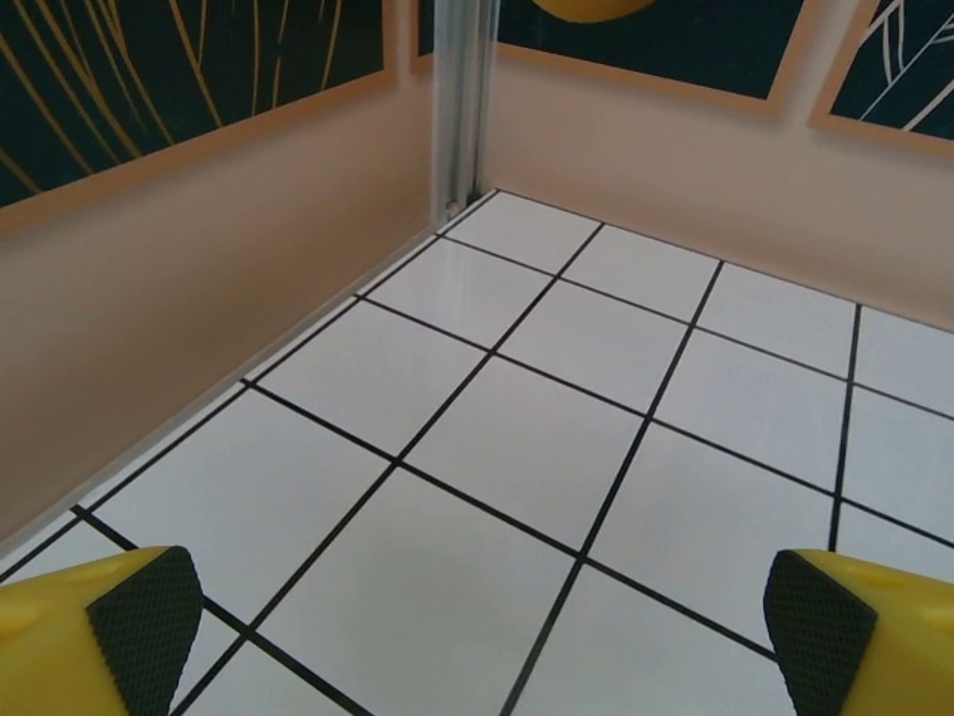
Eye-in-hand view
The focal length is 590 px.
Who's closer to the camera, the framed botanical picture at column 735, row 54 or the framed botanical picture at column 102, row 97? Looks like the framed botanical picture at column 102, row 97.
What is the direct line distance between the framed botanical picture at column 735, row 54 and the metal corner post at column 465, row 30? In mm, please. It comes to 201 millimetres.
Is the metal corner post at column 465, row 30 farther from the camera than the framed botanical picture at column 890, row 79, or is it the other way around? That would be the metal corner post.
